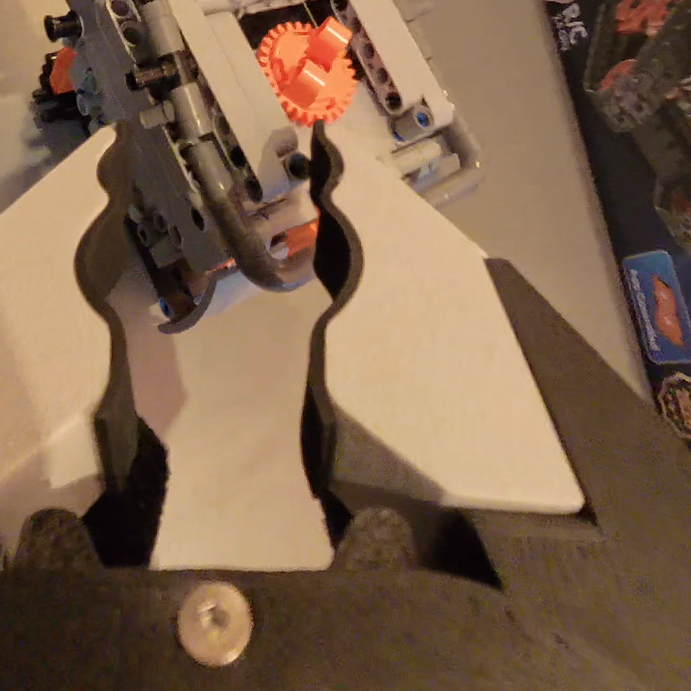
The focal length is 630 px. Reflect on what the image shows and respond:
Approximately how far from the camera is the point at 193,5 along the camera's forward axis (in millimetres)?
131

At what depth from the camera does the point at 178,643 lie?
2.13 inches

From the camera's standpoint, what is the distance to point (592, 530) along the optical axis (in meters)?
0.072

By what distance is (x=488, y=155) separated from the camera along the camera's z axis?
13.00 inches

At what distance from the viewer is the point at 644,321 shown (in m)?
0.361

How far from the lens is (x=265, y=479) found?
25.3 centimetres

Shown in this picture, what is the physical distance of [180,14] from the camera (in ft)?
0.422

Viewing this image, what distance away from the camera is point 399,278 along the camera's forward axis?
0.093m

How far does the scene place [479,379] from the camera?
82 mm
